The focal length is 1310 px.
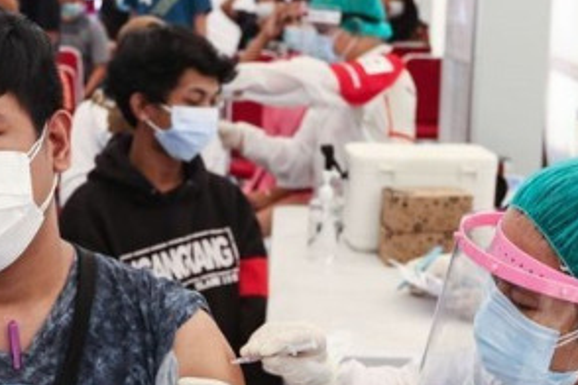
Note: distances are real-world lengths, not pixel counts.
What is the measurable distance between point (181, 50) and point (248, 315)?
1.84 ft

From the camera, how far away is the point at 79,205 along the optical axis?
7.86 ft

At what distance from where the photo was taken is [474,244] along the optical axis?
1596 mm

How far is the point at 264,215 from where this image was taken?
3.82 m

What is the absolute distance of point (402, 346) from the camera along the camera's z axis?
2.38m

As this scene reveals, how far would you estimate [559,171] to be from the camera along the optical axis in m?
1.51

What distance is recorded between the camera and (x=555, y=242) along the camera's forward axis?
1494 mm

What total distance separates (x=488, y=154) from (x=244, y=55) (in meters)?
2.76

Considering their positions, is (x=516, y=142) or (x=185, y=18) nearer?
(x=516, y=142)

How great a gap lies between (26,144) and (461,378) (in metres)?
0.72

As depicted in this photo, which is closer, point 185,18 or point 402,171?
point 402,171

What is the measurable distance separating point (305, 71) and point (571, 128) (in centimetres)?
325

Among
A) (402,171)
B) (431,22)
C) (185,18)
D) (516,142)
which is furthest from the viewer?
(431,22)

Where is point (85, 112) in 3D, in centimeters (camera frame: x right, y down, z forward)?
(-56, -22, 358)

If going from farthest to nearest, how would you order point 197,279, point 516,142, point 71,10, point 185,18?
point 71,10, point 185,18, point 516,142, point 197,279

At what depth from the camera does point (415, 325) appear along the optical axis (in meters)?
2.54

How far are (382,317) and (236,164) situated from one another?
2.78 m

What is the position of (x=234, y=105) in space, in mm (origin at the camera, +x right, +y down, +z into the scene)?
(-234, -378, 5702)

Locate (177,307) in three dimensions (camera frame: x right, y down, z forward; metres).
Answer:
(-0.12, 0.12, 1.37)

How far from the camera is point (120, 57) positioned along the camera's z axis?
270cm

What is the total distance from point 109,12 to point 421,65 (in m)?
2.58

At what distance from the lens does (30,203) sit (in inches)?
53.7

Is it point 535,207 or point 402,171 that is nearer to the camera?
point 535,207
